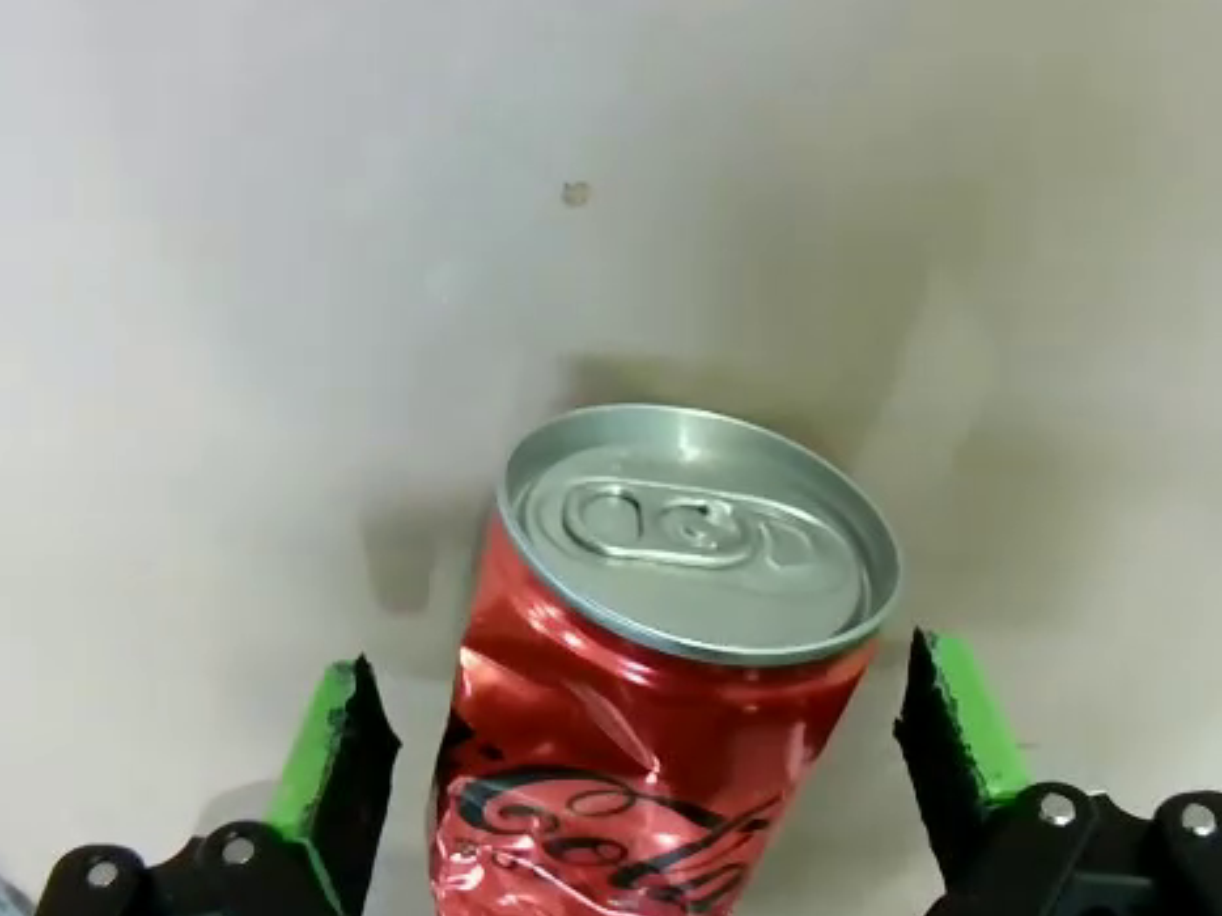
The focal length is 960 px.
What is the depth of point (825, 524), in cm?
12.2
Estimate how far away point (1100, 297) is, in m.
0.121
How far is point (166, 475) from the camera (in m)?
0.146
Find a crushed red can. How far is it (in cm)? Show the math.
Location: (684, 598)
Opposite edges: (458, 679), (806, 766)
Size in the image = sqrt((806 - 458)^2 + (766 - 679)^2) = 359 px
Real size: about 4.5 cm
Depth = focal length * real size / size in the image = 960 * 4.5 / 359 = 12.0 cm
